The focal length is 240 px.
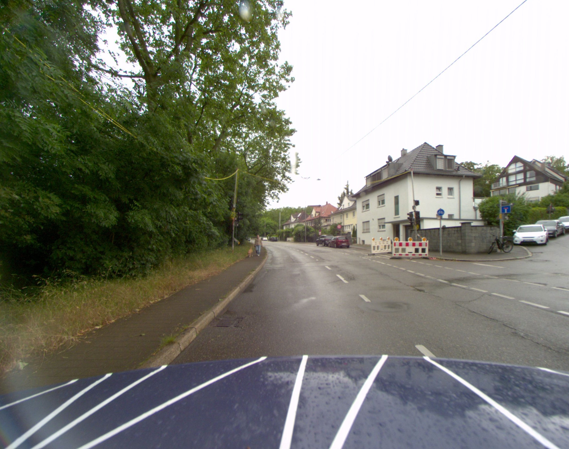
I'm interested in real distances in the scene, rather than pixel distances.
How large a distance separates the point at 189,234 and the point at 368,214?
25938 mm

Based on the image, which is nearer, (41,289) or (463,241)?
(41,289)

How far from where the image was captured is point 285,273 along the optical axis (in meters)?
10.5

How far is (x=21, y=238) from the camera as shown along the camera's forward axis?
440cm

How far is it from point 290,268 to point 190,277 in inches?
204

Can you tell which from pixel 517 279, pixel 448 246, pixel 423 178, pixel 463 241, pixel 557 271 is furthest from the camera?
pixel 423 178

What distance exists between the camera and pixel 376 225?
29.2m

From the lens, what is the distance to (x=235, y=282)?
8180 mm

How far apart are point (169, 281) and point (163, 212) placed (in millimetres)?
2089

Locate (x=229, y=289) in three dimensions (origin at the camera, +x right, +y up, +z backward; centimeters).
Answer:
(-163, -198, -721)

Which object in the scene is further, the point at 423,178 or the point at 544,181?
the point at 544,181

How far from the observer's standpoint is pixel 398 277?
865cm

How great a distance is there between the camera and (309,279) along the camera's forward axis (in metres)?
8.86

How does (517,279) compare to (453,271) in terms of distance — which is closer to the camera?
(517,279)

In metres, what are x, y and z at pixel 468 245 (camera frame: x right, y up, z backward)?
(11.06, -1.26, -13.10)

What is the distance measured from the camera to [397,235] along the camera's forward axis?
2509 cm

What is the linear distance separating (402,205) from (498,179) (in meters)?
47.3

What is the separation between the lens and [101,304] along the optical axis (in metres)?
4.56

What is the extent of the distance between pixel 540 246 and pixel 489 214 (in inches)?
184

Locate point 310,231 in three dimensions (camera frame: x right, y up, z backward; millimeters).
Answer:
(6267, -1800, -54653)

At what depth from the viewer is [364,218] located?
3282 cm

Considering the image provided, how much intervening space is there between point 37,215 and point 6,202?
1.41ft

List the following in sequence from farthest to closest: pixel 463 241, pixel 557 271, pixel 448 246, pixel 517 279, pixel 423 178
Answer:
pixel 423 178 → pixel 448 246 → pixel 463 241 → pixel 557 271 → pixel 517 279
